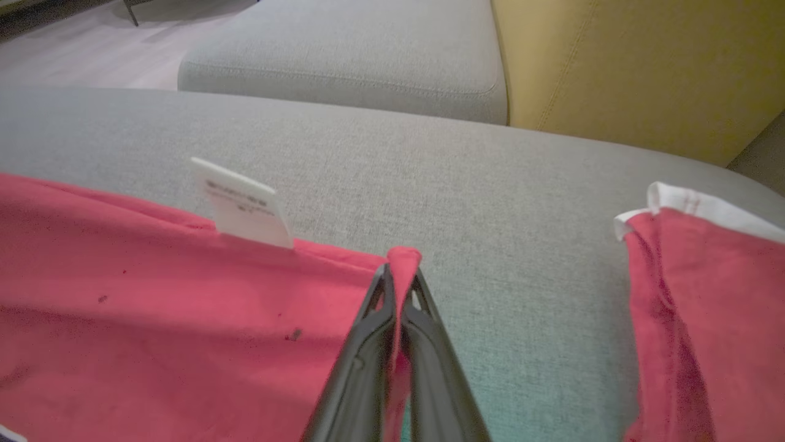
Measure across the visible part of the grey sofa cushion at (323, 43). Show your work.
True size ≈ 49.1 cm
Edges: (215, 32), (500, 62)
Apparent size = sqrt((500 - 215)^2 + (62 - 32)^2) = 287 px
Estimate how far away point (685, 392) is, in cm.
10.4
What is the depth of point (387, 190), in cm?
21.4
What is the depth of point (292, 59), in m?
0.46
